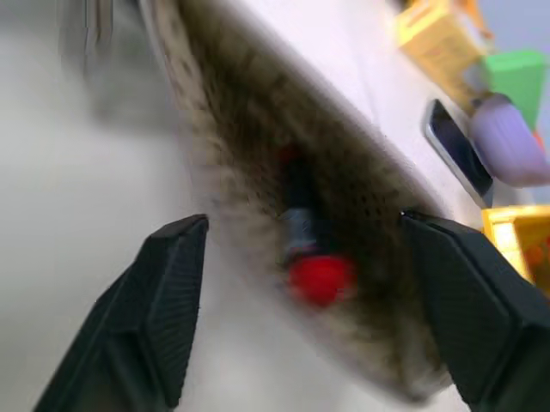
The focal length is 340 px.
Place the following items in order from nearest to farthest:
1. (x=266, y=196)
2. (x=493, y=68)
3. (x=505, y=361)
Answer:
(x=505, y=361) → (x=266, y=196) → (x=493, y=68)

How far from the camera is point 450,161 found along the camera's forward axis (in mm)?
391

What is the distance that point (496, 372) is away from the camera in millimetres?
62

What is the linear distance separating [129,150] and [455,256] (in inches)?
5.48

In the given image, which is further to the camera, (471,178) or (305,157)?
(471,178)

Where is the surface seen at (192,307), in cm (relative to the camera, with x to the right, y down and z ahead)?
(-1.9, 2.5, 8.2)

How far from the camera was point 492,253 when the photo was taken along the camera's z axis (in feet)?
0.23

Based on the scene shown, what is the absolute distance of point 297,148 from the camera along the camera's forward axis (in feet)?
0.61

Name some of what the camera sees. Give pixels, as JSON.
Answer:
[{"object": "red marker", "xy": [311, 272]}]

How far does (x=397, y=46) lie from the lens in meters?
0.43

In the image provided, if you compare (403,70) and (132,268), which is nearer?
(132,268)

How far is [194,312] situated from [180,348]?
1.2cm

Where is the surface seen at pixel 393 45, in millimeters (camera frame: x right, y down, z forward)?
(154, -202, 429)

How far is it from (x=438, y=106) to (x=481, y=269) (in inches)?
16.59

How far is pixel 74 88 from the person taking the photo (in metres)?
0.15

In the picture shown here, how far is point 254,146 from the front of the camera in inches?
7.68

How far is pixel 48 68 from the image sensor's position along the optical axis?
0.14 m
